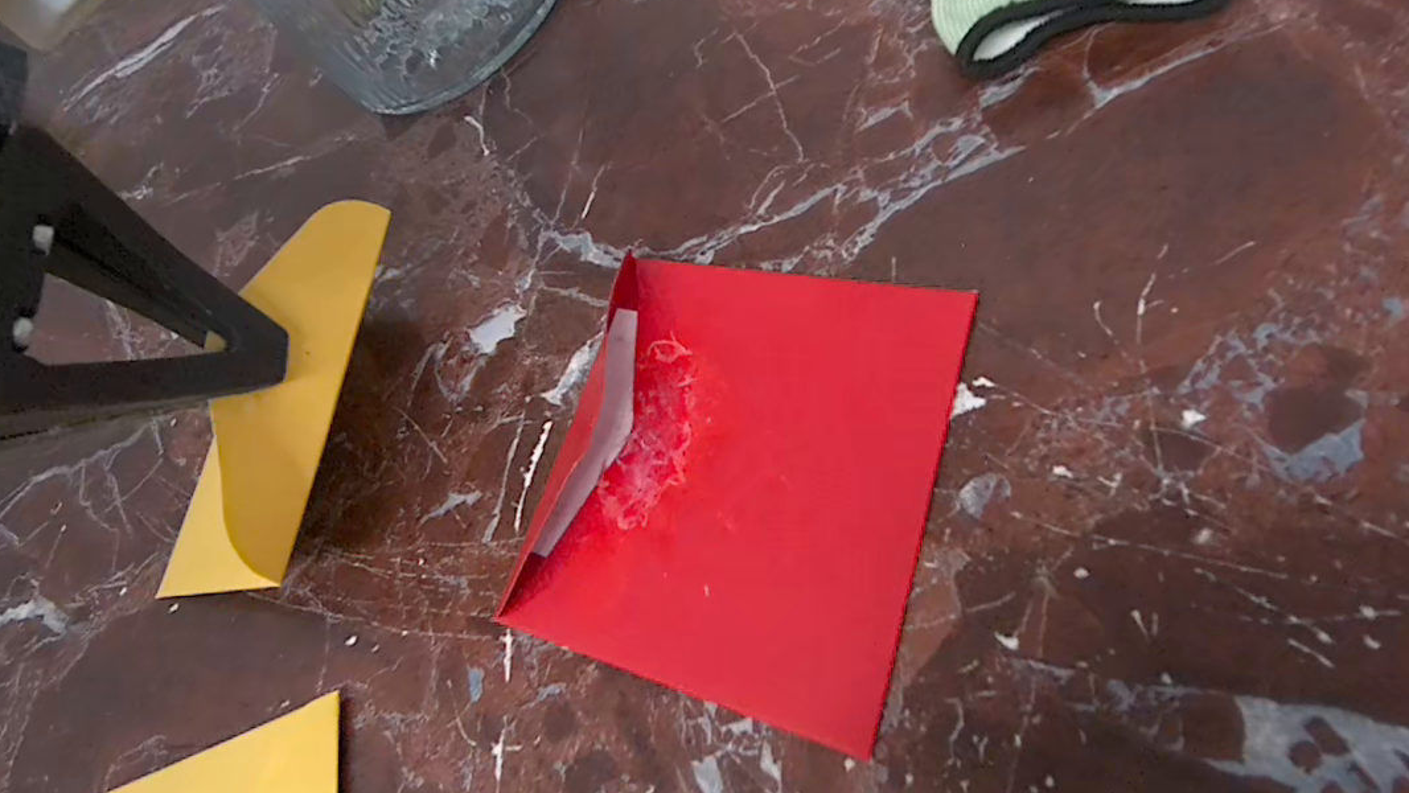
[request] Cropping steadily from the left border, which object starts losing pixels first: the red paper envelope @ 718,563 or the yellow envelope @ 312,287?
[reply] the yellow envelope
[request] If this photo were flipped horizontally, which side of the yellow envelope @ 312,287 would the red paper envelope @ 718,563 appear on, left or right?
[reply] left
